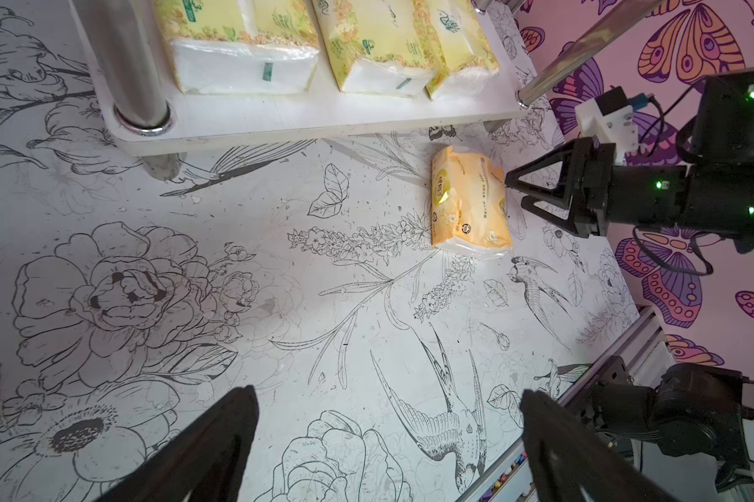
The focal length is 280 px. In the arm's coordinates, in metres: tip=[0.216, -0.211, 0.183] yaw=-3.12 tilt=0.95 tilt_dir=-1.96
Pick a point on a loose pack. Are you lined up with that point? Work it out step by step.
Loose pack: at (469, 207)
Spot straight below the gripper: (290, 380)
Error right in the picture ≈ 0.173 m
Error up in the picture ≈ 0.173 m
Picture right, in the arm's axes = (cos(yaw), sin(yaw)) = (cos(-3.12), sin(-3.12)) = (-1.000, -0.022)
Picture up, in the arm's axes = (-sin(yaw), cos(yaw)) = (0.022, -1.000)
Move = error right × picture right + error up × picture up = 0.173 × (-1.000, -0.022) + 0.173 × (0.022, -1.000) = (-0.169, -0.177) m
Target = tip + move = (0.216, -0.211) + (-0.169, -0.177) = (0.047, -0.388) m
Length of the move = √((-0.169)² + (-0.177)²) = 0.245 m
Lined up (within 0.02 m)? 0.245 ≥ 0.02, so no
